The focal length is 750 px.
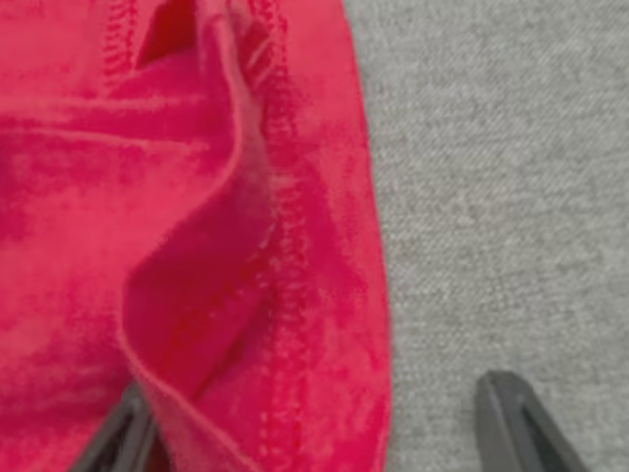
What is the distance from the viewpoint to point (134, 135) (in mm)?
119

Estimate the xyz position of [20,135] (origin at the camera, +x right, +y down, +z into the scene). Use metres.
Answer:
(-0.046, -0.015, 0.118)

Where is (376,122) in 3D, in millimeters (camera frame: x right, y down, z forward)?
(10, -18, 123)

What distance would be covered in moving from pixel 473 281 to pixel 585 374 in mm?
19

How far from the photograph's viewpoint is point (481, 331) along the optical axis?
0.098m

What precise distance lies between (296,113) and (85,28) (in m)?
0.049

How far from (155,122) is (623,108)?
7.1 cm

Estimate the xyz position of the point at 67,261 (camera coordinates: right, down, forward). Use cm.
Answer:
(-3.5, 0.4, 10.7)

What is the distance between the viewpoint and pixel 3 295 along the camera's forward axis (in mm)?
107

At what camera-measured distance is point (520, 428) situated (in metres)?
0.084

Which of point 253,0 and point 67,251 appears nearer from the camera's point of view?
point 67,251

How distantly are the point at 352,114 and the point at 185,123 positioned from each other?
0.026 m

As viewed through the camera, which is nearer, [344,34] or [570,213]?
[570,213]

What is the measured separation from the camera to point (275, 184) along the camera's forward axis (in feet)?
0.369

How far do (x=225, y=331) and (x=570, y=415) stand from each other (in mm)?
46

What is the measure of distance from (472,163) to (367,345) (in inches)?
1.33

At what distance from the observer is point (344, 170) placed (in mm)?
115

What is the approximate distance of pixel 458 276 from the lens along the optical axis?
104 mm

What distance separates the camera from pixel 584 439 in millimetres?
88

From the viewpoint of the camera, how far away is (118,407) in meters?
0.094

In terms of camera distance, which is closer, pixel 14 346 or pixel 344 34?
pixel 14 346
